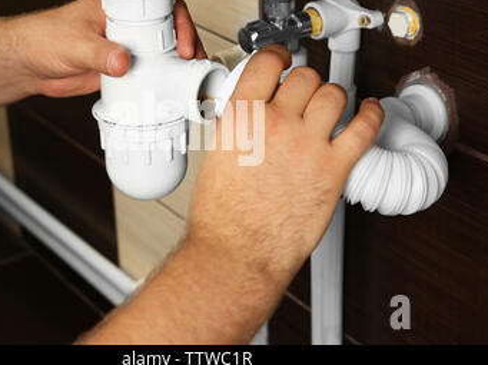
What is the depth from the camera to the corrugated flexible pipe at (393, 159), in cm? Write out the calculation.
Opposite edges: (408, 85), (408, 215)
Real span across the view ≈ 10.4 cm
Apparent span = 215 − 85 = 130 px
Focal length ≈ 880 px
Depth = focal length × real span / apparent span = 880 × 10.4 / 130 = 70.4 cm
